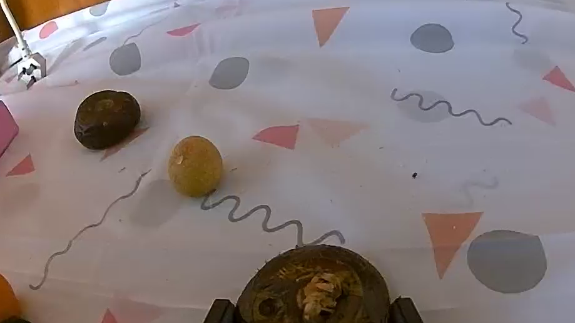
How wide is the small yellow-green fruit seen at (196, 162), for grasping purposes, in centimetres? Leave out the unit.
2.4
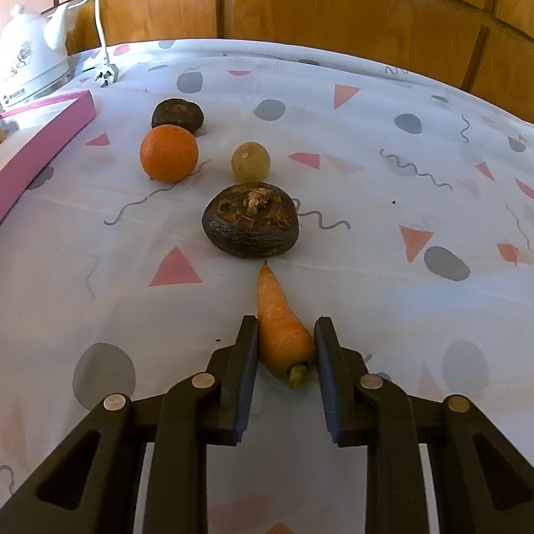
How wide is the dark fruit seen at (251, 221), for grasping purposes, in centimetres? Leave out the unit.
4.8
